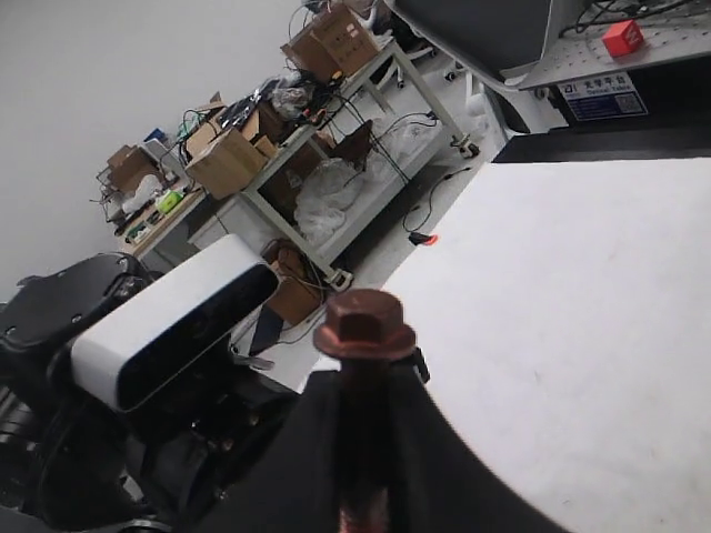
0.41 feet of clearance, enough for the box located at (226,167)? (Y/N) N
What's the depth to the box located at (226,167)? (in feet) 6.6 feet
